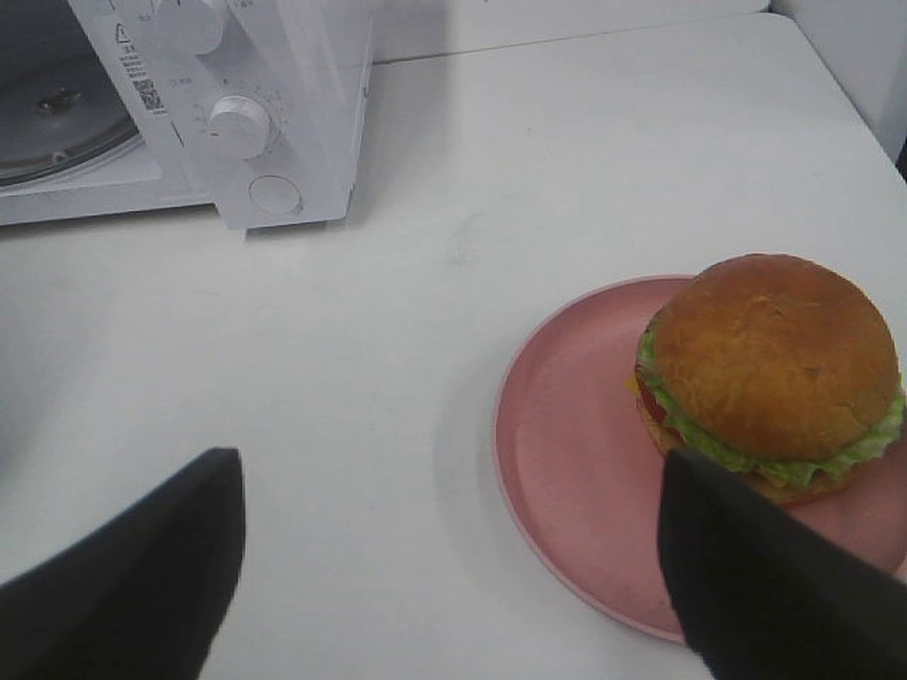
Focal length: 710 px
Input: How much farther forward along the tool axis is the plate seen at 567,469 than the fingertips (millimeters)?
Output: 224mm.
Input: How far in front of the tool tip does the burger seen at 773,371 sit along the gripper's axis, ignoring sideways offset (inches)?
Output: 6.6in.
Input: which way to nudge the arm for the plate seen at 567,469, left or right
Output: Right.
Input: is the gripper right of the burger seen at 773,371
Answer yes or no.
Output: No.
